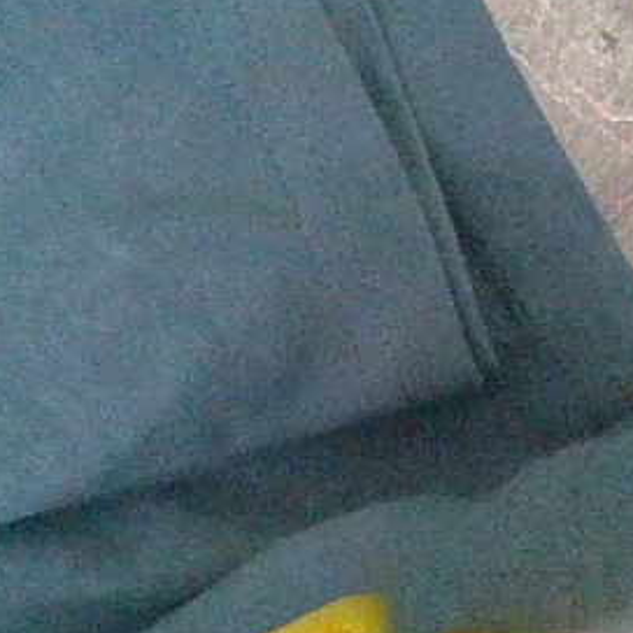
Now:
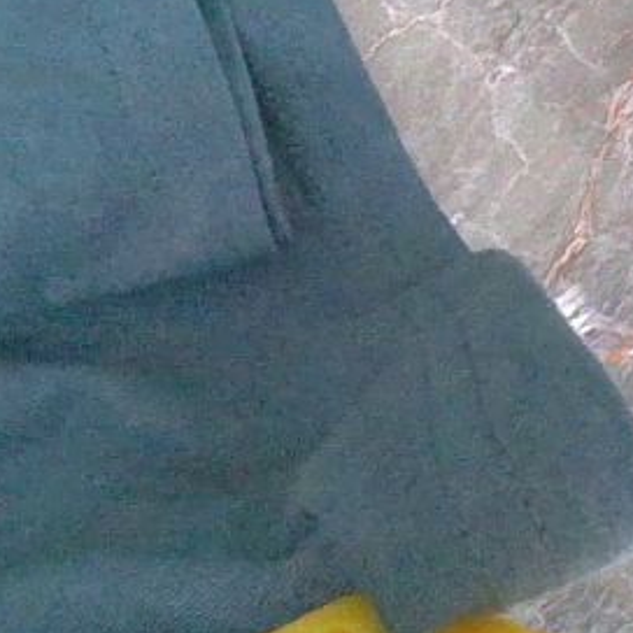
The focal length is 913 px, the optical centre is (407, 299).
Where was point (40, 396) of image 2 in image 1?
out of view
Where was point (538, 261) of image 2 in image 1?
out of view
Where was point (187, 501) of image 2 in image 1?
out of view
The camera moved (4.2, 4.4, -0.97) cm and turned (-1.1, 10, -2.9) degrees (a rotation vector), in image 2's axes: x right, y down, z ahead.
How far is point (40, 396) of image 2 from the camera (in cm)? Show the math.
In image 1: out of view, so can't triangulate
Estimated depth ≈ 15.2 cm
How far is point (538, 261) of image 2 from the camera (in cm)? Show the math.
In image 1: out of view, so can't triangulate
Estimated depth ≈ 18.8 cm
